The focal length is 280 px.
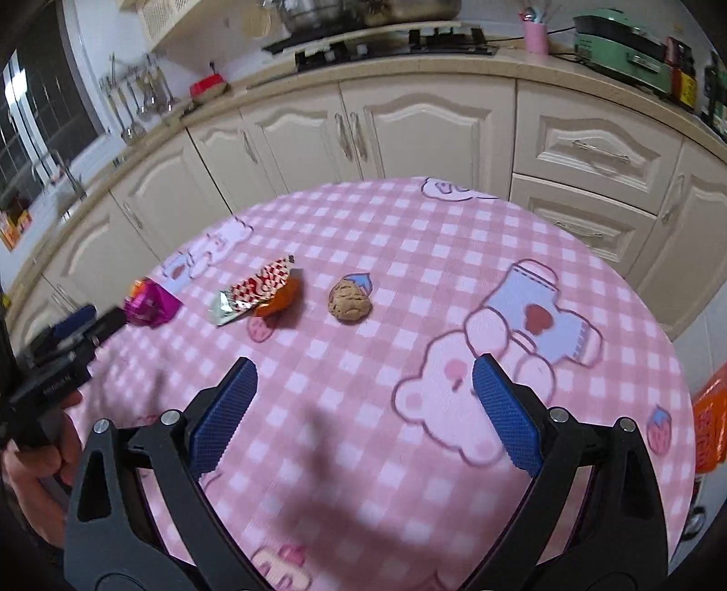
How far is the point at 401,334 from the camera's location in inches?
6.34

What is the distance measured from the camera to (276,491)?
0.112 meters

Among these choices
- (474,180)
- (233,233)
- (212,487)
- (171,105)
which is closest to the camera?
(212,487)

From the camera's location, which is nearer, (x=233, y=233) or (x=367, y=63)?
(x=233, y=233)

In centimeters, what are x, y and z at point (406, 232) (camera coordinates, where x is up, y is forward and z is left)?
(3.8, 21.5, -3.2)

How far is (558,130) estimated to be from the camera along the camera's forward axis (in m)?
0.402

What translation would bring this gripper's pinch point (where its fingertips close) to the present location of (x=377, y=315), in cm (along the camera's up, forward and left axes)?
(1.5, 4.3, -0.6)

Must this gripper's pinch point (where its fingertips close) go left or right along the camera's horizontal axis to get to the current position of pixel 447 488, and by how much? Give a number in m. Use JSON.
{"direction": "right", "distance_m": 0.037}

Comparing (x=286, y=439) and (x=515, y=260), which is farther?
(x=515, y=260)

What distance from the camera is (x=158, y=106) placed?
107.2cm

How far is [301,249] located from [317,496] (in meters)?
0.182

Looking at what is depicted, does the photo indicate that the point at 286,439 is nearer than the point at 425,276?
Yes

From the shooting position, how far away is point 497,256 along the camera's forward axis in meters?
0.181

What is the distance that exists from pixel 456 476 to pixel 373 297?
0.119 m

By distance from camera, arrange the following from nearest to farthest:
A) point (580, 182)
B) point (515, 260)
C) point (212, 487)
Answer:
point (212, 487)
point (515, 260)
point (580, 182)

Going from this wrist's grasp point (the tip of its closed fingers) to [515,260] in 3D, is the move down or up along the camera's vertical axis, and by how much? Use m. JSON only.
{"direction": "up", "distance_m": 0.051}

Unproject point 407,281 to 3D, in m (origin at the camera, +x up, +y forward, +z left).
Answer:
(-0.001, 0.185, -0.028)

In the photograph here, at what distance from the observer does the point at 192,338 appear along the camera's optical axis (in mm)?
192

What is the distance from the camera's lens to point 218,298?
0.689 ft

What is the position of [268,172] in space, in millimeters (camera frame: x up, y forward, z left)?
(385, 909, 347)

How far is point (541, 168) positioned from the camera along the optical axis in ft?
1.596

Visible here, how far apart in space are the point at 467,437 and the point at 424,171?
2.106 ft

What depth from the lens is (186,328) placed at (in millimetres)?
201

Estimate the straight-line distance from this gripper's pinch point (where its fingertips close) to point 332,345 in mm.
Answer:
42

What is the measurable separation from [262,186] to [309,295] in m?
0.944

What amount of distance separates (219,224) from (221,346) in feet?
0.571

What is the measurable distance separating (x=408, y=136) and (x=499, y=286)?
1.791 ft
